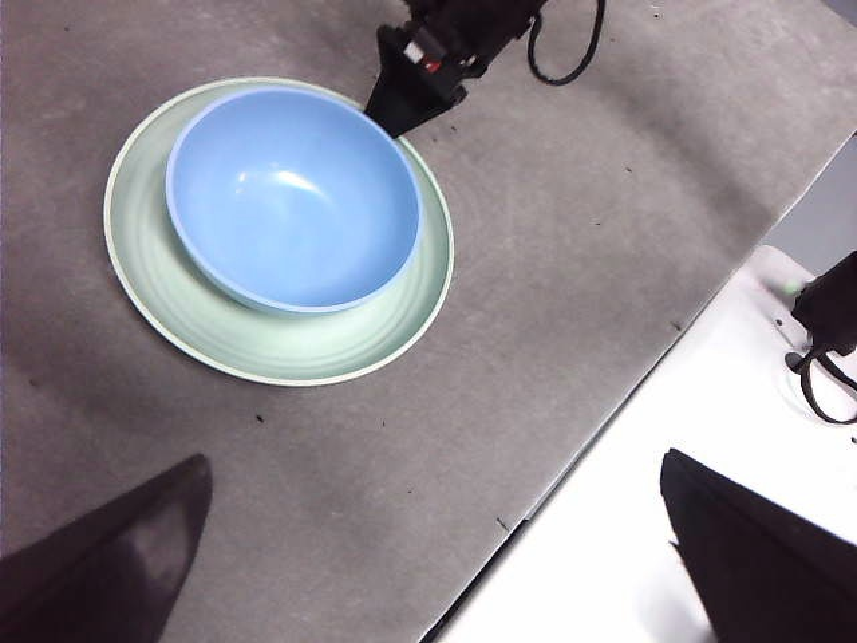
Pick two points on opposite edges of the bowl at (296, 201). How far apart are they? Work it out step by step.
Real span ≈ 15.5 cm
Edge pixels: (168, 200), (421, 200)
Apparent span = 421 - 168 = 253 px
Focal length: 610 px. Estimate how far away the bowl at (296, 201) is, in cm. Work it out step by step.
Distance = focal length * real span / apparent span = 610 * 15.5 / 253 = 37.4 cm
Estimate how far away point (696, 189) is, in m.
0.557
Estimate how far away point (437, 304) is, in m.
0.403
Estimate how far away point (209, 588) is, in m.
0.313
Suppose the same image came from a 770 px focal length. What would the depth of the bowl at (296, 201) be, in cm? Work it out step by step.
Distance = focal length * real span / apparent span = 770 * 15.5 / 253 = 47.2 cm
